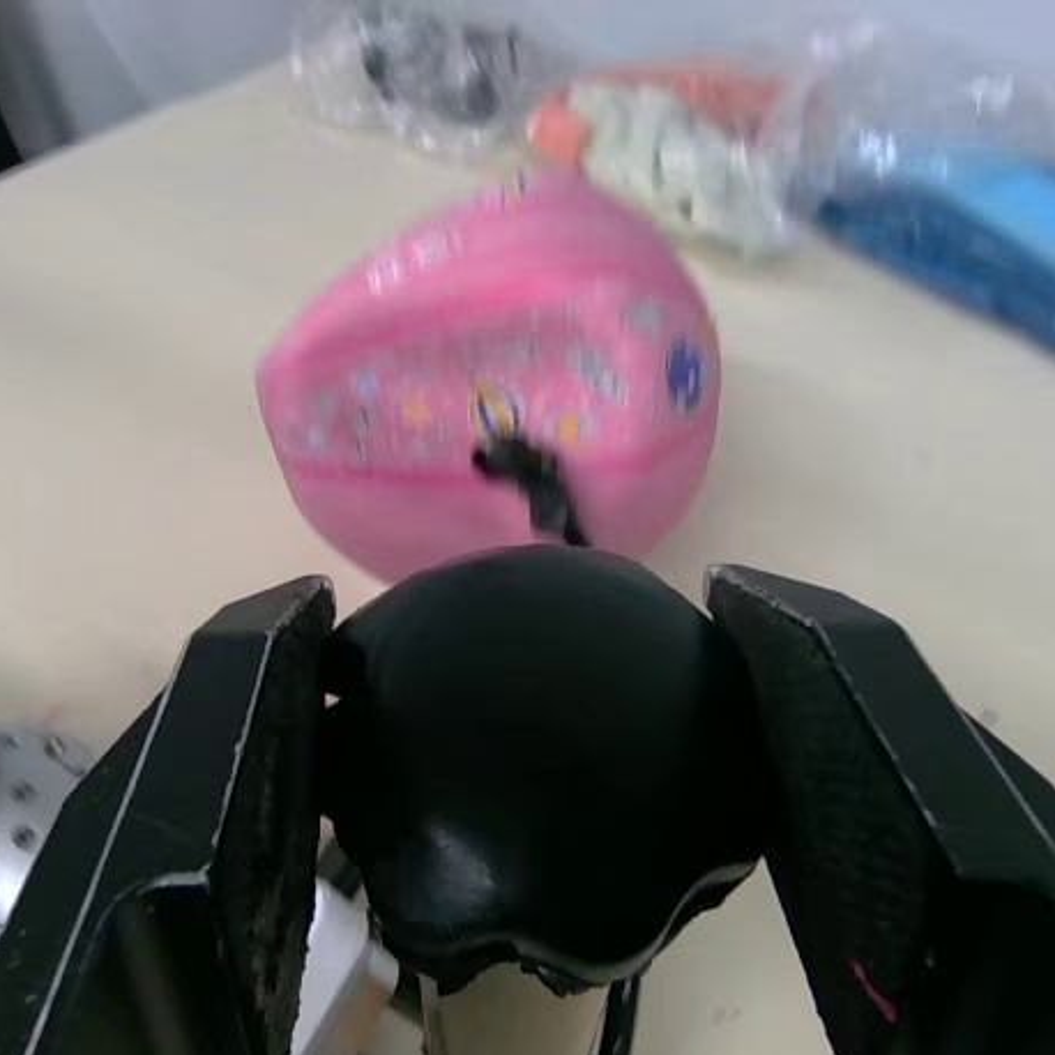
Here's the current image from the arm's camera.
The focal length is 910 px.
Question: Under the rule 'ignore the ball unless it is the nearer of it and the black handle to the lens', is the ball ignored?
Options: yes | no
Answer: yes

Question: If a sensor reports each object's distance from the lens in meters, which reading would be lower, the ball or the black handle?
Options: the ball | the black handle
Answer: the black handle

